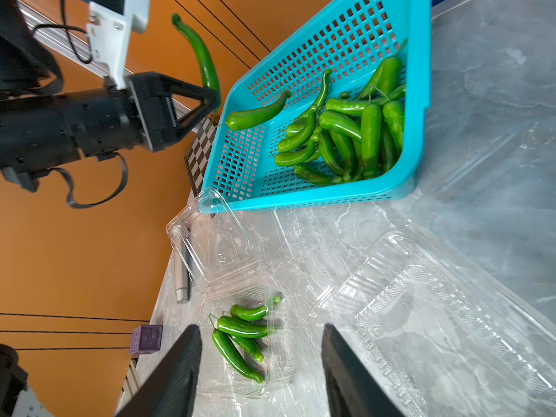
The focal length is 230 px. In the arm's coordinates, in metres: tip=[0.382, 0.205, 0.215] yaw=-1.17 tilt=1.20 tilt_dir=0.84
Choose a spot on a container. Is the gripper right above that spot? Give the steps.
Container: pixel (466, 357)
Where the gripper would land: (425, 348)
Offset right in the image ≈ 0.028 m
Offset up in the image ≈ -0.005 m
Image right, in the arm's axes = (cos(yaw), sin(yaw)) = (cos(-1.17), sin(-1.17)) = (0.390, -0.921)
Image up, in the arm's axes = (-sin(yaw), cos(yaw)) = (0.921, 0.390)
Move = offset right × image right + offset up × image up = 0.028 × (0.390, -0.921) + (-0.005) × (0.921, 0.390) = (0.006, -0.028) m
Goal = tip + move = (0.382, 0.205) + (0.006, -0.028) = (0.388, 0.177) m
Length of the move = √(0.006² + (-0.028)²) = 0.029 m
Lined up (within 0.02 m)? 0.029 ≥ 0.02, so no
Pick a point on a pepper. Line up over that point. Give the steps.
Pepper: pixel (251, 120)
Where the gripper would land: (425, 348)
Offset right in the image ≈ -0.075 m
Offset up in the image ≈ 0.225 m
Image right, in the arm's axes = (cos(yaw), sin(yaw)) = (cos(-1.17), sin(-1.17)) = (0.390, -0.921)
Image up, in the arm's axes = (-sin(yaw), cos(yaw)) = (0.921, 0.390)
Move = offset right × image right + offset up × image up = -0.075 × (0.390, -0.921) + 0.225 × (0.921, 0.390) = (0.178, 0.157) m
Goal = tip + move = (0.382, 0.205) + (0.178, 0.157) = (0.560, 0.362) m
Length of the move = √(0.178² + 0.157²) = 0.237 m
Lined up before the move (within 0.02 m)? 0.237 ≥ 0.02, so no
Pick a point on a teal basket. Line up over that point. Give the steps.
Teal basket: pixel (355, 33)
Where the gripper would land: (425, 348)
Offset right in the image ≈ 0.046 m, ignoring height (the point only appears left of the landing spot because of the viewpoint)
Offset up in the image ≈ 0.347 m
Image right, in the arm's axes = (cos(yaw), sin(yaw)) = (cos(-1.17), sin(-1.17)) = (0.390, -0.921)
Image up, in the arm's axes = (-sin(yaw), cos(yaw)) = (0.921, 0.390)
Move = offset right × image right + offset up × image up = 0.046 × (0.390, -0.921) + 0.347 × (0.921, 0.390) = (0.338, 0.093) m
Goal = tip + move = (0.382, 0.205) + (0.338, 0.093) = (0.720, 0.298) m
Length of the move = √(0.338² + 0.093²) = 0.351 m
Lined up before the move (within 0.02 m)? 0.351 ≥ 0.02, so no
